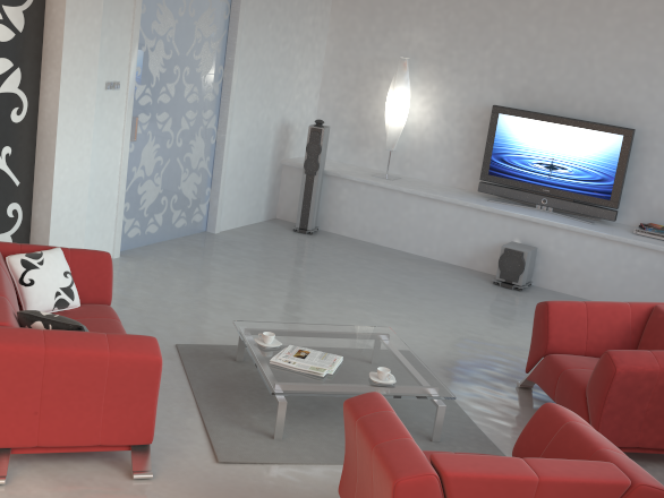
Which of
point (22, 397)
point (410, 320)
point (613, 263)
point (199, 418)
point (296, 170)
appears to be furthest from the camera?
point (296, 170)

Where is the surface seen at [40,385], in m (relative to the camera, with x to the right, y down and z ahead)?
(-1.39, 0.65, 4.73)

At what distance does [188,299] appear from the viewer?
7.80 m

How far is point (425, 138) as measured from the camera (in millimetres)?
10595

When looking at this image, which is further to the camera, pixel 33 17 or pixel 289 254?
pixel 289 254

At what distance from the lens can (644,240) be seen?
30.0ft

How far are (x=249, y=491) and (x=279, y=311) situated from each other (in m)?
2.90

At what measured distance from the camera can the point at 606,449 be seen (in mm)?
4376

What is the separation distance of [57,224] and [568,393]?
12.9 ft

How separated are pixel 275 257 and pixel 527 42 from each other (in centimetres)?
326

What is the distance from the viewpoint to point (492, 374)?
715 cm

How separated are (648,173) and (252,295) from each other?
4036 mm

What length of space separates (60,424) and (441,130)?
21.4ft

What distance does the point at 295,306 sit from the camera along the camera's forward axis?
26.3 ft

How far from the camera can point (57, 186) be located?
7483 millimetres

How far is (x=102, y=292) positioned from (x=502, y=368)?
2.91 meters

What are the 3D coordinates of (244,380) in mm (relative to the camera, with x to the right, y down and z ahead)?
(-557, 835, 6351)

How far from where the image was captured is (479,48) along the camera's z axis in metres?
10.2

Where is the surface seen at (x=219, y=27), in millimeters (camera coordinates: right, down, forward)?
(-1054, -2071, 9317)

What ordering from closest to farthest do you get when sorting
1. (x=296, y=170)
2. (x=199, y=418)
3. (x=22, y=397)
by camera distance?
(x=22, y=397) → (x=199, y=418) → (x=296, y=170)

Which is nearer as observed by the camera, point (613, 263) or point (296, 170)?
point (613, 263)

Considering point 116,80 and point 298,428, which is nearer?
point 298,428

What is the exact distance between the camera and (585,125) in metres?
9.54
